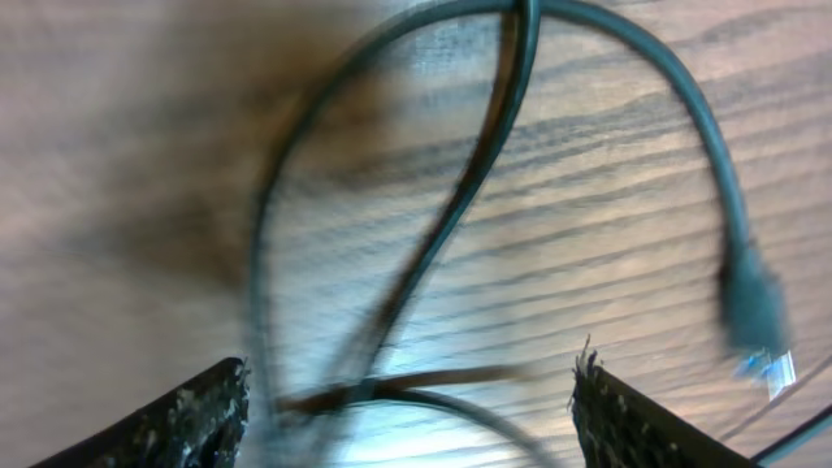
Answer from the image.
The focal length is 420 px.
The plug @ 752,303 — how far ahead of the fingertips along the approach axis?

About 4.2 cm.

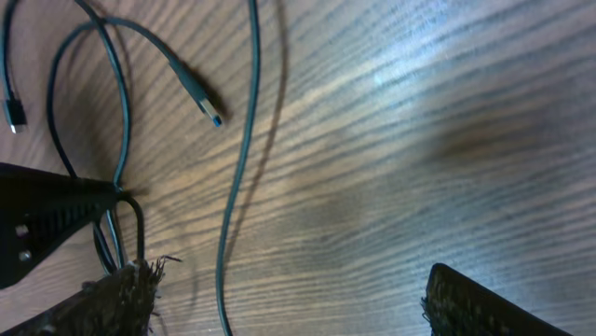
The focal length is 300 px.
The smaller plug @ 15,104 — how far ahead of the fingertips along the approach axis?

About 19.5 cm.

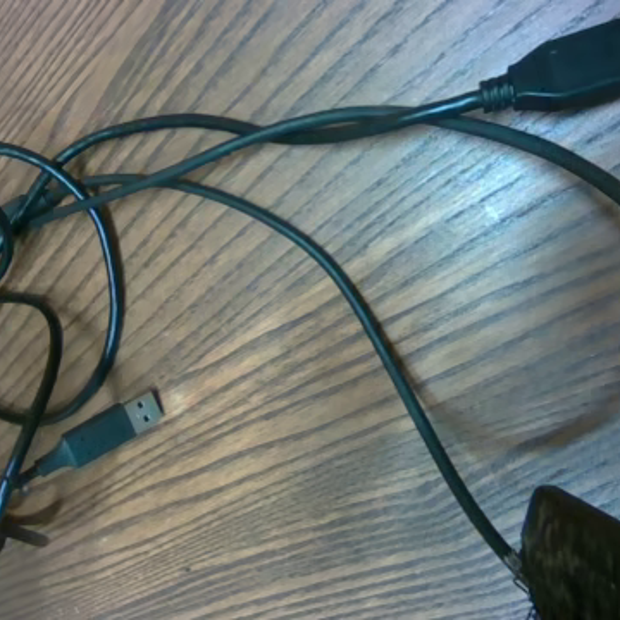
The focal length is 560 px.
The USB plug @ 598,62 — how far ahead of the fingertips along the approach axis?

About 7.4 cm.

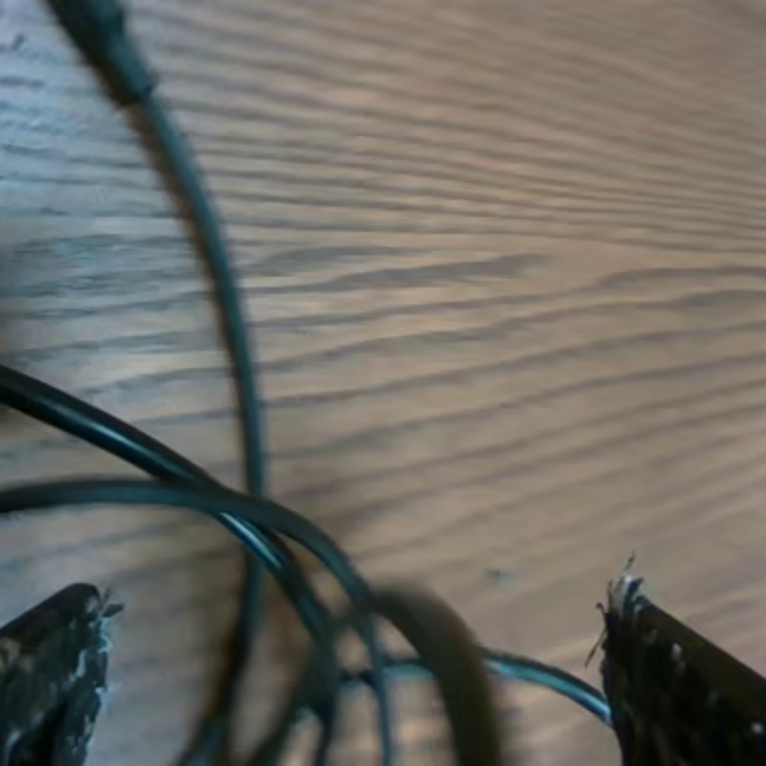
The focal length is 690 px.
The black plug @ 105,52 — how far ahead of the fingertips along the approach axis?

About 6.7 cm.

